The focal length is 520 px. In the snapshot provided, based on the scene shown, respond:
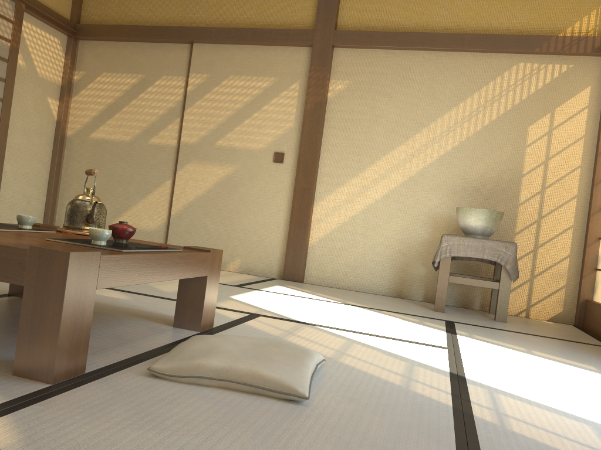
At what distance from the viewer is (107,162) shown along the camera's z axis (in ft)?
18.0

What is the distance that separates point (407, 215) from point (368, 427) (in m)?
3.45

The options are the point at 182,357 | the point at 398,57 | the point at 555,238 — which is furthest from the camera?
the point at 398,57

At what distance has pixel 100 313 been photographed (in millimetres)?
2321

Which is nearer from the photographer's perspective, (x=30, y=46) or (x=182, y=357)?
(x=182, y=357)

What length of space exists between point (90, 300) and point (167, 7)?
467 centimetres

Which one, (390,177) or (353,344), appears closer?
(353,344)

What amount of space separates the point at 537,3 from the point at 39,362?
15.4ft

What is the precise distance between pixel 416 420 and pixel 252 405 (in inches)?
17.9

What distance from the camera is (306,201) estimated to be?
15.8 ft

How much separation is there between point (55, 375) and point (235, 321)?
1219 millimetres

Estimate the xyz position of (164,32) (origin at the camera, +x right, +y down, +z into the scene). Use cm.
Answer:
(-138, -196, 528)

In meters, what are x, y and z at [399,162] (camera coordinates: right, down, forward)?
(0.89, -0.57, 4.69)

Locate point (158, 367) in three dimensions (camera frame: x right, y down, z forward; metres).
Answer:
(-0.42, 0.42, 1.52)

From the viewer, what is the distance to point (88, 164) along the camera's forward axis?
5.56 m

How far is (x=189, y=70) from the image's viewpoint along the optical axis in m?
5.27

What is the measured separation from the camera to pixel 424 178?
15.2 ft

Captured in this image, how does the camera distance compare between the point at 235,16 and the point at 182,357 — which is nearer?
the point at 182,357

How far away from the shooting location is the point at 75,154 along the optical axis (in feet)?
18.4

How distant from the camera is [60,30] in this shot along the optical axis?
5416 mm

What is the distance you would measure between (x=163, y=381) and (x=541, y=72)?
4.18 metres

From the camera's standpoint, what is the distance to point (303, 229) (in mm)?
4812

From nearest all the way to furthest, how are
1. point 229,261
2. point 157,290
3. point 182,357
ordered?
point 182,357 → point 157,290 → point 229,261
